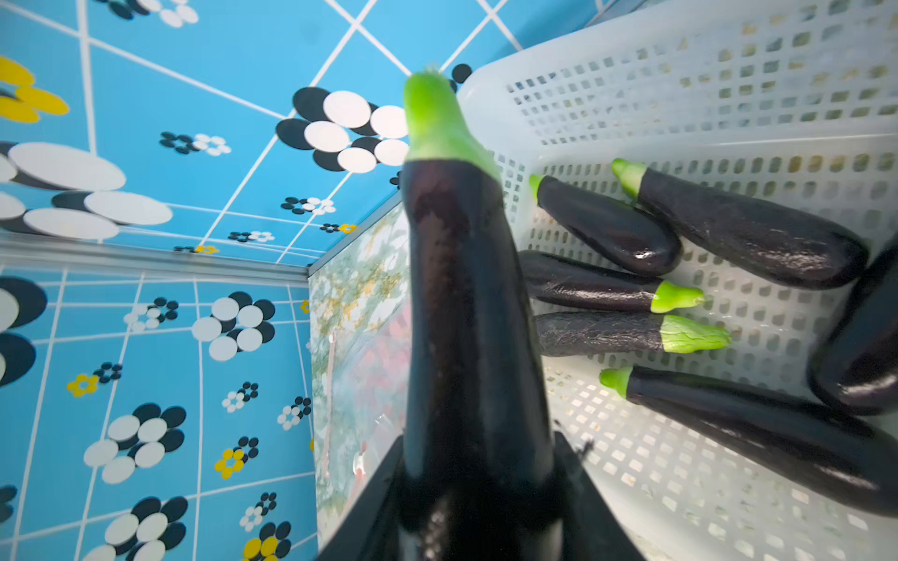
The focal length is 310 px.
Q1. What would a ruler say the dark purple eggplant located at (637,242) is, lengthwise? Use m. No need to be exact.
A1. Around 0.13 m

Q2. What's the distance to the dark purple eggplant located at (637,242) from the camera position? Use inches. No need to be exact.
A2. Around 9 in

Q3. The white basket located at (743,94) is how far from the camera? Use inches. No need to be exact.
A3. Around 8 in

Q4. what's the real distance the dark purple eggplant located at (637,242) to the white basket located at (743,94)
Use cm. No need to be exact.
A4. Around 10 cm

